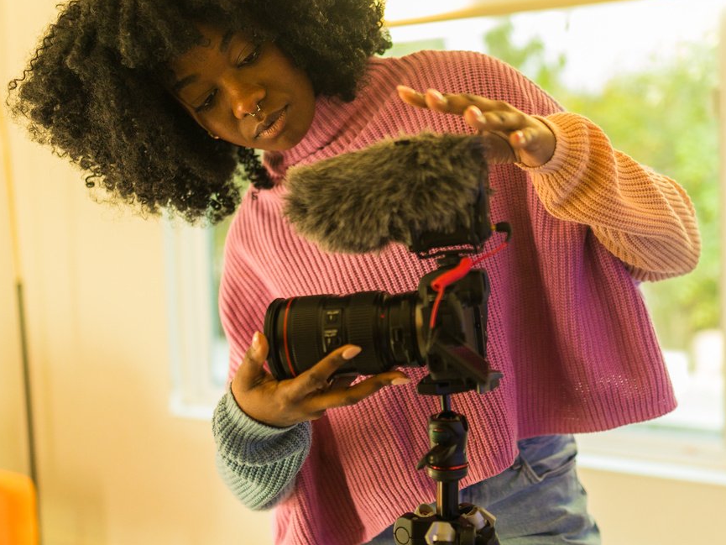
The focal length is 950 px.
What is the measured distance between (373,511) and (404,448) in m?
0.10

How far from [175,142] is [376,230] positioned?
55cm

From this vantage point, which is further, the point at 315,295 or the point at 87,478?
the point at 87,478

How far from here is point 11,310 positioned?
334cm

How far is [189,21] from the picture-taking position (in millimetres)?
1241

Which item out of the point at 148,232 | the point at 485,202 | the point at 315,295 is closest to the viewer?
the point at 485,202

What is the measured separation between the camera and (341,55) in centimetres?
133

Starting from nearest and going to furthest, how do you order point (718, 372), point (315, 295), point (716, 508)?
1. point (315, 295)
2. point (716, 508)
3. point (718, 372)

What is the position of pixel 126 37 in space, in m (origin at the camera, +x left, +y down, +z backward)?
(0.30, -0.30, -1.23)

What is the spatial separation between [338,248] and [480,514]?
338mm

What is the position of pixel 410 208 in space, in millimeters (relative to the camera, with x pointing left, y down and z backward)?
(-46, -62, -919)

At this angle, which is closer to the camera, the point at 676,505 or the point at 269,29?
the point at 269,29

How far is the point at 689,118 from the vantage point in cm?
238

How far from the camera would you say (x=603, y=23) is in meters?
2.39

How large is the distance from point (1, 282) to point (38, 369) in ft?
1.07

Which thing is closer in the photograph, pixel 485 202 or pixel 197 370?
pixel 485 202

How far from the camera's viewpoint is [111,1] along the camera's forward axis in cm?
128

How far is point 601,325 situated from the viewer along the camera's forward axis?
124 centimetres

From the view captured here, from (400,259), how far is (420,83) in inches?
9.5

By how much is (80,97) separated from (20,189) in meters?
2.07

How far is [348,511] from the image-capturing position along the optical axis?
1379mm

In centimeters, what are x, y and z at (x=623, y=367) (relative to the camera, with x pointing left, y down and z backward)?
(-34, 13, -124)

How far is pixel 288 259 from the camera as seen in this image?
134cm
